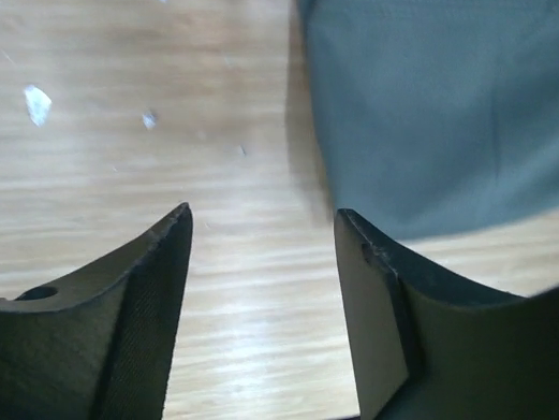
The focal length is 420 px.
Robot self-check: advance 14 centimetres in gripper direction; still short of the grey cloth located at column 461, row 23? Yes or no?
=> No.
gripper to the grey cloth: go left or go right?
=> right
